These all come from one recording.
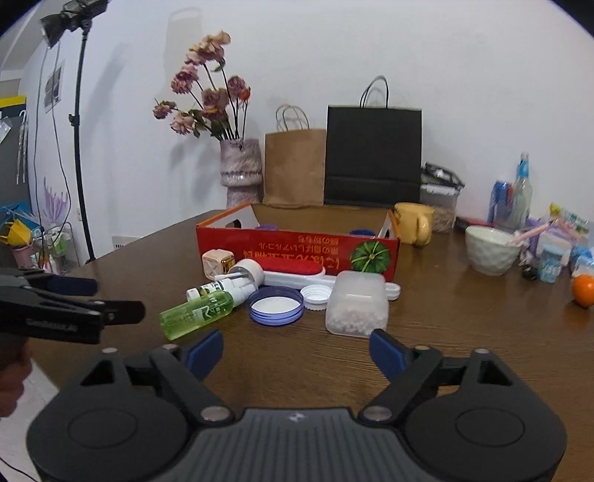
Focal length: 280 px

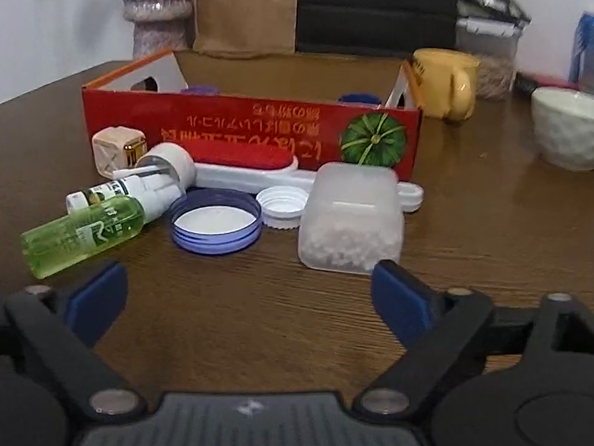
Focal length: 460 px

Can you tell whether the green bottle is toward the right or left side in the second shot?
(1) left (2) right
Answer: 1
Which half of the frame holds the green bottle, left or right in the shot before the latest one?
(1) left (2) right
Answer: 1
